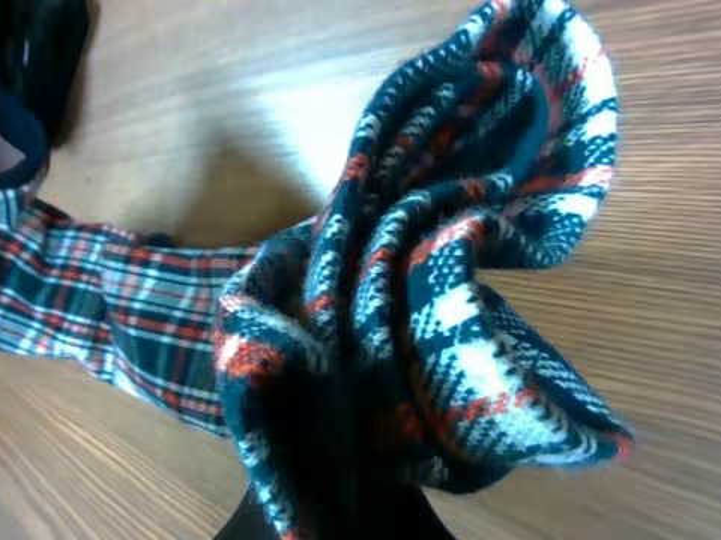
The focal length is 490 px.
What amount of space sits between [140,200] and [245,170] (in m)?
0.122

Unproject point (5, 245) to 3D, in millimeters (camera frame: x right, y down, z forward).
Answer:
(-194, -14, 257)

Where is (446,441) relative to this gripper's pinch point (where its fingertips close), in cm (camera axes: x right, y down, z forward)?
(1.7, -0.9, -2.2)

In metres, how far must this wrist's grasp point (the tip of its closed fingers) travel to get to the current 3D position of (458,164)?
0.061

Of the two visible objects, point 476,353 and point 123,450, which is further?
point 123,450

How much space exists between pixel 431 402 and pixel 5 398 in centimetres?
61.9

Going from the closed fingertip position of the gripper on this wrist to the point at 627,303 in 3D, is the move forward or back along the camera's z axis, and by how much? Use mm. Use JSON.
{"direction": "forward", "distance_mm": 89}

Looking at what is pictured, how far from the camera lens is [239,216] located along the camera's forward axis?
308mm

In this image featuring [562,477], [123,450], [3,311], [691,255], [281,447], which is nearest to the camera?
[281,447]

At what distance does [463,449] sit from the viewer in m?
0.073

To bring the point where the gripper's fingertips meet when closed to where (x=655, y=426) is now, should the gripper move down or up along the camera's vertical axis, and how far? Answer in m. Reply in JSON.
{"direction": "down", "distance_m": 0.021}

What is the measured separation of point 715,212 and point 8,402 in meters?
0.638

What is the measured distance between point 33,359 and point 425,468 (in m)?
0.544

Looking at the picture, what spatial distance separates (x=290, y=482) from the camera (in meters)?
0.068

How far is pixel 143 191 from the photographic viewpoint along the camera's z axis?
0.375 meters

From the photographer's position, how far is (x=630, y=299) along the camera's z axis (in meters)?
0.183

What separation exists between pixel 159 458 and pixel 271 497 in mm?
333

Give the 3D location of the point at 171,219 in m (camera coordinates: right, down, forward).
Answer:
(-0.138, -0.037, 0.351)

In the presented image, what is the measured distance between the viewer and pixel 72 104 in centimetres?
45.2

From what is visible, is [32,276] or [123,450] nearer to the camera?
[32,276]

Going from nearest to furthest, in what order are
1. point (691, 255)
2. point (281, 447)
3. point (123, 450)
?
point (281, 447), point (691, 255), point (123, 450)

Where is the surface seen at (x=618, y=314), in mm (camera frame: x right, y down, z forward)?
(96, 17, 185)

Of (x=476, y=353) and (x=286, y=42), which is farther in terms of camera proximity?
(x=286, y=42)

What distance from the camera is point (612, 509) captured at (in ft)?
0.602

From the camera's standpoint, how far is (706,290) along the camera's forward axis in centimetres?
17.0

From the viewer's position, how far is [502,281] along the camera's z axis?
0.210m
